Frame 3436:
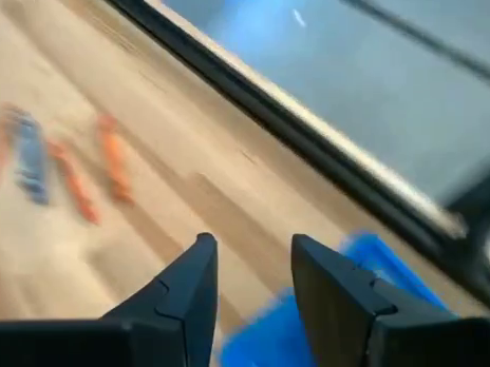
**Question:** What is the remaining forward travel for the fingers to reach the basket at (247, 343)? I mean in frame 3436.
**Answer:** 45 millimetres

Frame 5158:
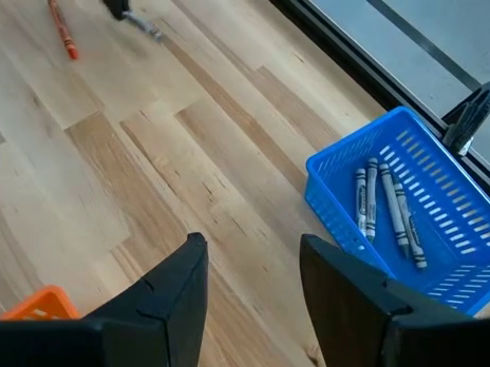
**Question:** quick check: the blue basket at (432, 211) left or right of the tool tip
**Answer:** Right

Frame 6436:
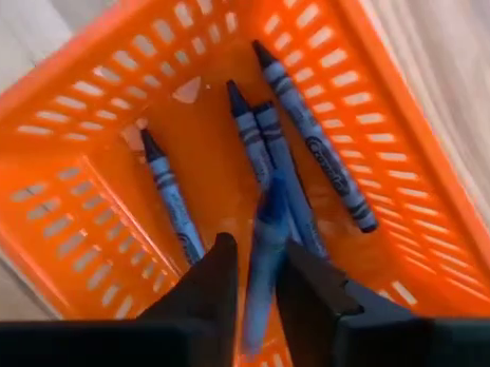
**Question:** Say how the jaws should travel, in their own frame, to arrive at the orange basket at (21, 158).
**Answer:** Left by 77 millimetres, up by 26 millimetres, forward by 11 millimetres

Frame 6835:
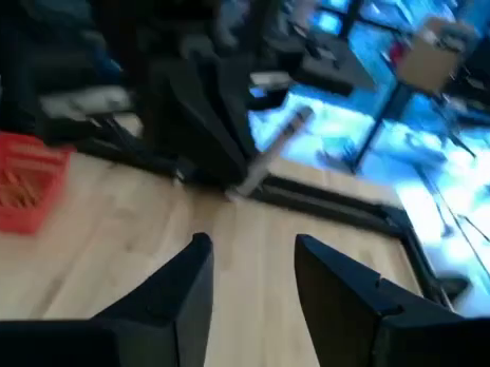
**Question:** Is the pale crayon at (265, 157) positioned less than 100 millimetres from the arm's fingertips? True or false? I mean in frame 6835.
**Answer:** True

